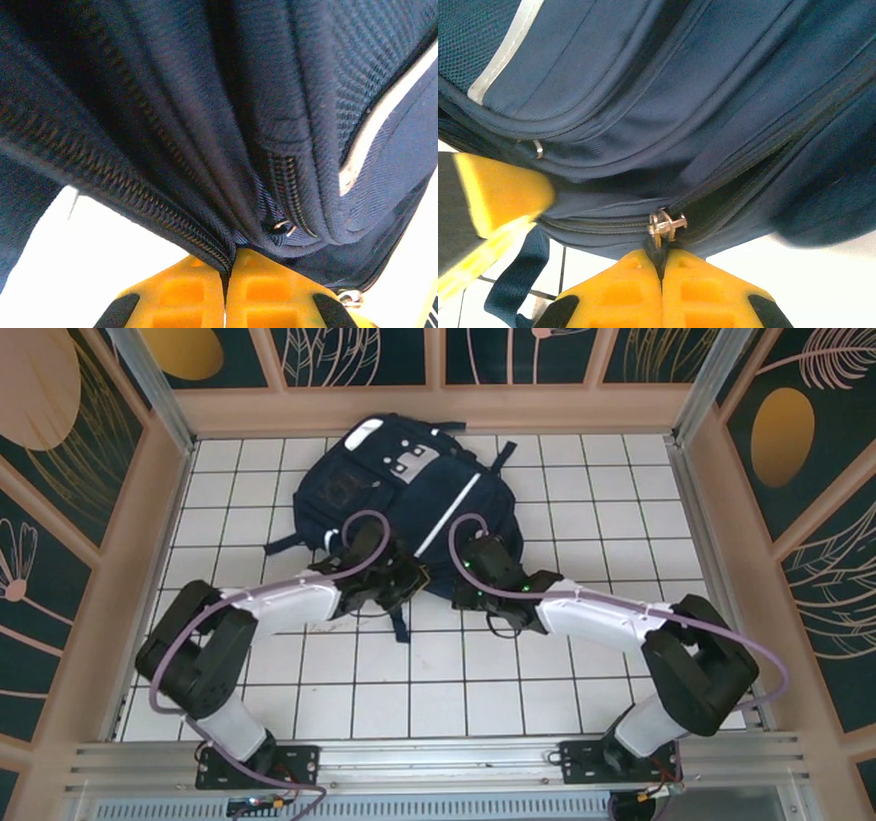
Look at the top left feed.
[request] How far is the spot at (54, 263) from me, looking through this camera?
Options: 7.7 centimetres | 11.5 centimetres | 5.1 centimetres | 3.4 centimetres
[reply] 11.5 centimetres
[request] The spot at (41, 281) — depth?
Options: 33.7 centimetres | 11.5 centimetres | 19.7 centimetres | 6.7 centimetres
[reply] 11.5 centimetres
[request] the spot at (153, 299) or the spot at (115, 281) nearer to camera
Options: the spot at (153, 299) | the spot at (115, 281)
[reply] the spot at (153, 299)
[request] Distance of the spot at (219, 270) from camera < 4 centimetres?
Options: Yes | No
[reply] No
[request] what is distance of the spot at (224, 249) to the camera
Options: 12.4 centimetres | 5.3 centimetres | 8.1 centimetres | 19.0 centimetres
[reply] 8.1 centimetres
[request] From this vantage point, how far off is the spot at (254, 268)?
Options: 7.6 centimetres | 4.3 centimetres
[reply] 7.6 centimetres
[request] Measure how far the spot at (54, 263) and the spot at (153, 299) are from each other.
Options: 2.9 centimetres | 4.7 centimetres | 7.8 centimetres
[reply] 7.8 centimetres
